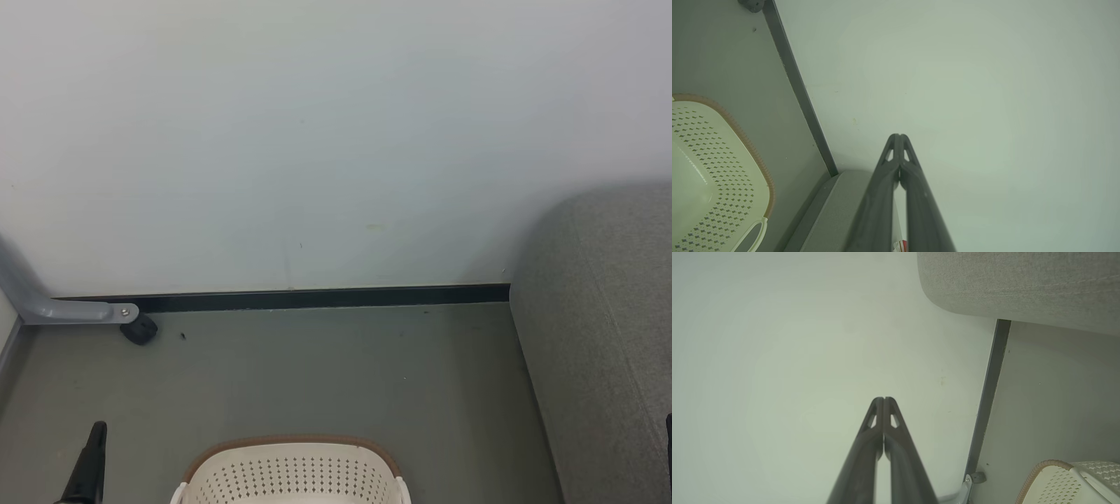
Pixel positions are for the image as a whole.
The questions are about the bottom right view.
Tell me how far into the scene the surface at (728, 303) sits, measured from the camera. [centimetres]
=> about 47.9 centimetres
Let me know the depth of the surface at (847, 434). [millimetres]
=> about 688 millimetres
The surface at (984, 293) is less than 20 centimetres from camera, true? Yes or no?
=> no
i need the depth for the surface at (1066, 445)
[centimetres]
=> about 45.5 centimetres
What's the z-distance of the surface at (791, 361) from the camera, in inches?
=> about 22.2 inches
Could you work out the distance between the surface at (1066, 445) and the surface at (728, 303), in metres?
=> about 0.907 metres
